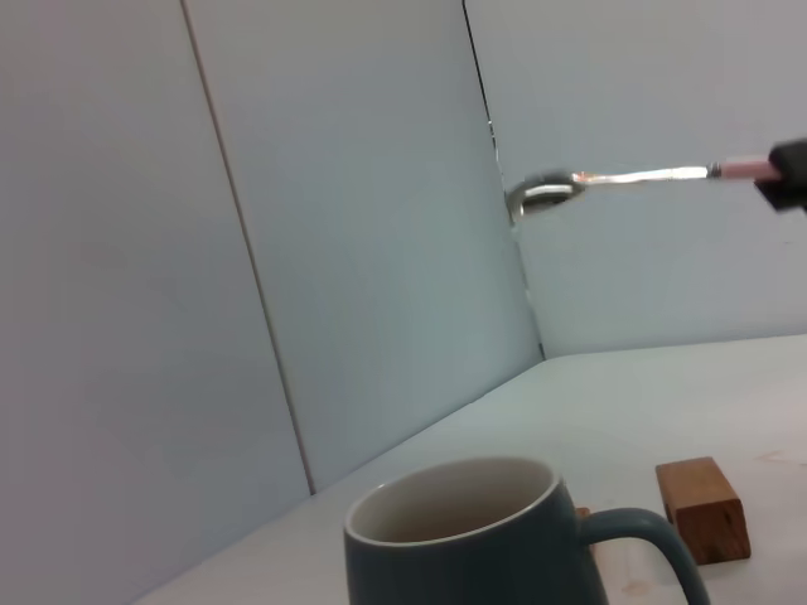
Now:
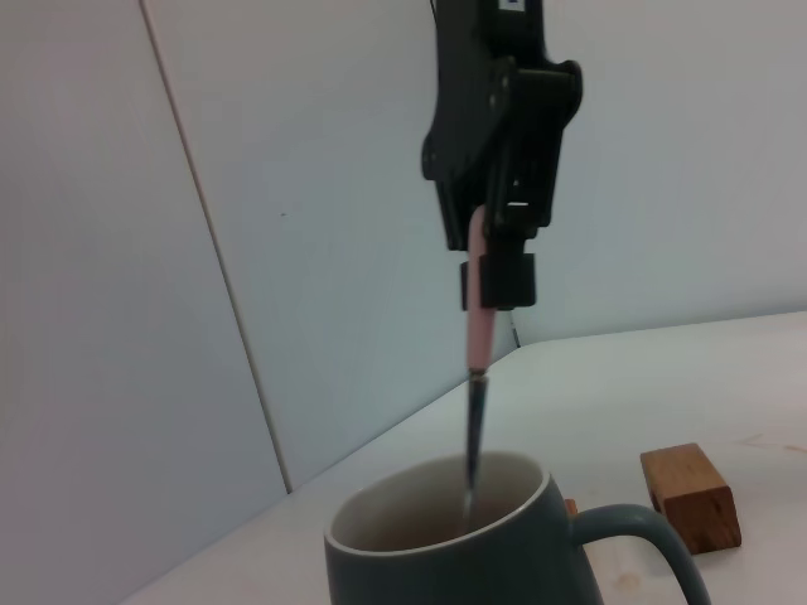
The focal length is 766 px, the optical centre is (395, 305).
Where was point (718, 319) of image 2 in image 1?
[743, 337]
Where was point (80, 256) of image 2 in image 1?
[121, 258]
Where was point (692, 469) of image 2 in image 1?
[705, 481]
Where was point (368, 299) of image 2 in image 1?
[395, 307]
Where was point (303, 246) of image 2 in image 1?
[333, 254]
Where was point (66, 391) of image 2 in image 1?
[104, 386]
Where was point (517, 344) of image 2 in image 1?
[543, 358]
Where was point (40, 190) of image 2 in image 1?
[87, 195]
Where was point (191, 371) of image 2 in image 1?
[222, 371]
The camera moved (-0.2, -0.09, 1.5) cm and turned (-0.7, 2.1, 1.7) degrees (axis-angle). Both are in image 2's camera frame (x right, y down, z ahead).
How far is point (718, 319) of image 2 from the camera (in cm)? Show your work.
Match in image 1: (743, 337)
Lens distortion: small
With the camera's turn undone = (743, 337) rotated by (0.7, -2.1, -1.7) degrees = (710, 317)
Shift in x = 710 - 718 = -8 px, too small to triangulate
Depth ≈ 71.5 cm
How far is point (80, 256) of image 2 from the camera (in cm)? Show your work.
Match in image 1: (121, 258)
Lens distortion: small
With the camera's turn undone = (121, 258) rotated by (0.7, -2.1, -1.7) degrees = (87, 257)
Shift in x = 87 - 80 = 7 px, too small to triangulate
Depth ≈ 47.1 cm
